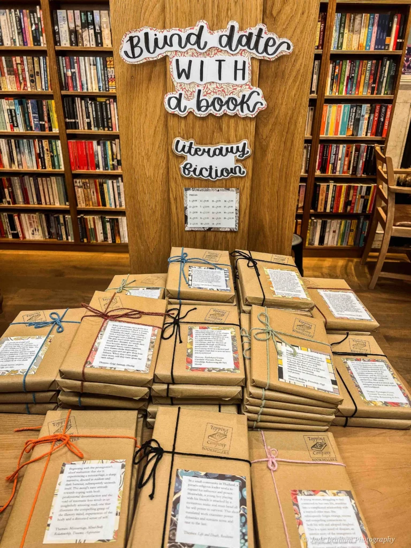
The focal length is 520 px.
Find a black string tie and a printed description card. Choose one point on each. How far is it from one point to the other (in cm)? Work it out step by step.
Black string tie: pixel (151, 457), depth ≈ 74.8 cm
Printed description card: pixel (86, 502), depth ≈ 70.4 cm
Difference across the image ≈ 9.5 cm
Depth difference = 74.8 - 70.4 = 4.4 cm
Straight-line distance = sqrt(difference across the image^2 + depth difference^2) = sqrt(9.5^2 + 4.4^2) = 10.5 cm
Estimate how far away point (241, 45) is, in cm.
101.5
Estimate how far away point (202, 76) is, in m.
1.04
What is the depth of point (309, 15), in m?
1.03
